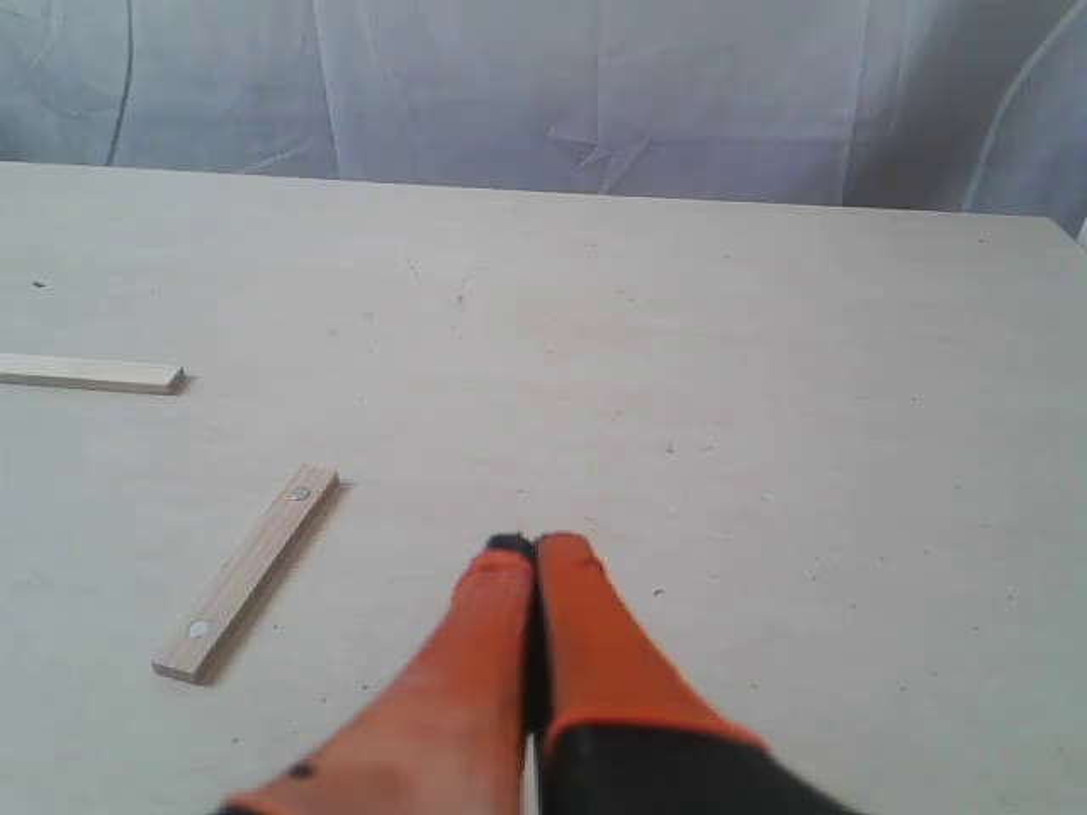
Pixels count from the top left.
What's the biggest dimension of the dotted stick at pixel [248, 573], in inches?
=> approx. 4.4 in
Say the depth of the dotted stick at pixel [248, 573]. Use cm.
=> approx. 34.2 cm
